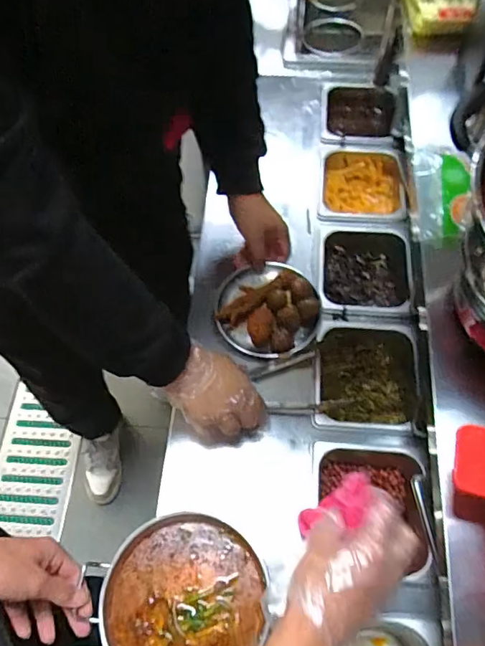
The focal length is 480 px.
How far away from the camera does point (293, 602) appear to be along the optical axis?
0.39 metres

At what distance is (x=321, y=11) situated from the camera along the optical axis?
115.2cm

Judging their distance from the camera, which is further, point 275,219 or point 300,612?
point 275,219

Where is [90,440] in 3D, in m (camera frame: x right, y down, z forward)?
(-0.426, 0.331, 1.339)

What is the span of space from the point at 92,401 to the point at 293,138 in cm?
69.8

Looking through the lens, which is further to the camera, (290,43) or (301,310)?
(290,43)

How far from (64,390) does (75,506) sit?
471mm

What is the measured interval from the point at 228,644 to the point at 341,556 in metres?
0.20

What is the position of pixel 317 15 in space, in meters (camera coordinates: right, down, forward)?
(0.174, -0.709, 1.153)

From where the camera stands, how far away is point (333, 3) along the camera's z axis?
117.6 centimetres

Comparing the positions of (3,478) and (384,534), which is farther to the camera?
(3,478)

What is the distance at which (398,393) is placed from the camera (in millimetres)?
729

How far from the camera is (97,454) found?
1336 millimetres

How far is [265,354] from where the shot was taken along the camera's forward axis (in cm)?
71.6

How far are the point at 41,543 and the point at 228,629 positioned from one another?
22.1 centimetres

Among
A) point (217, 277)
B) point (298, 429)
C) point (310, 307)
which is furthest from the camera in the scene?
point (217, 277)

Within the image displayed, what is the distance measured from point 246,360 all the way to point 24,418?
102.1 centimetres

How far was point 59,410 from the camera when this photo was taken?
1.14m

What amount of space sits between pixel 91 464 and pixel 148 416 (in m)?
0.20

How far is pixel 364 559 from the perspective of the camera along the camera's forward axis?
403 mm

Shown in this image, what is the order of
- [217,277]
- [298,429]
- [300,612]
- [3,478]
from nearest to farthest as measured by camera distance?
[300,612] → [298,429] → [217,277] → [3,478]

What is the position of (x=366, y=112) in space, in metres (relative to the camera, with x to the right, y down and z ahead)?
(0.261, -0.438, 1.031)

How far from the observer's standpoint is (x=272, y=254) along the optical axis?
0.78 metres
